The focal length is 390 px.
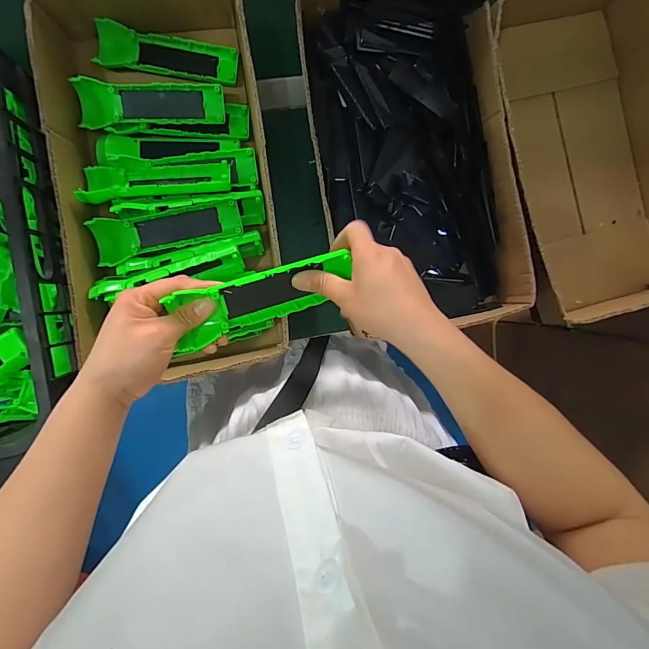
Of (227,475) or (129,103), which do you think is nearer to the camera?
(227,475)

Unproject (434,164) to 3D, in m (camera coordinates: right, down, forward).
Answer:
(0.136, -0.201, 0.470)

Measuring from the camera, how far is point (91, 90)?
1.410 ft

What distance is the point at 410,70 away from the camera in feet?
1.503

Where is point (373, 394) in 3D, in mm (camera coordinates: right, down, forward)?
(50, 69, 410)

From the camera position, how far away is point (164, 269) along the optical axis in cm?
43.1

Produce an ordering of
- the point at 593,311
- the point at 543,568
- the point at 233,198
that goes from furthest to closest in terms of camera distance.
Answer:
the point at 593,311 > the point at 233,198 > the point at 543,568

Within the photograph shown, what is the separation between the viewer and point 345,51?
454 millimetres

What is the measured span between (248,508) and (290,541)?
0.028 meters

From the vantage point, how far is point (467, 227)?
0.479 m

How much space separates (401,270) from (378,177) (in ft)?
0.650

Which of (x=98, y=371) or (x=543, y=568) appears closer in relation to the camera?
(x=543, y=568)

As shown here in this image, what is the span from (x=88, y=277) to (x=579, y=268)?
2.082 ft

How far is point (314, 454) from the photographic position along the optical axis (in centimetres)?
23.8

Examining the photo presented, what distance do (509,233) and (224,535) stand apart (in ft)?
1.465

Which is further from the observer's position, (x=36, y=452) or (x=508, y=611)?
(x=36, y=452)

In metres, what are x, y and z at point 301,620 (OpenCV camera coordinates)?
(-0.010, 0.131, 0.186)

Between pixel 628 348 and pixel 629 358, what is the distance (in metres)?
0.016

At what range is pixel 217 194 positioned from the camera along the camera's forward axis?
43.5 centimetres

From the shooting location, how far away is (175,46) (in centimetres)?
45.2

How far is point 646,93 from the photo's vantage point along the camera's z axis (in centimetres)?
51.3

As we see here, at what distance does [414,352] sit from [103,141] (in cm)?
42.6

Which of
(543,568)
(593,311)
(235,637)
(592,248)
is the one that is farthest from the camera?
(592,248)
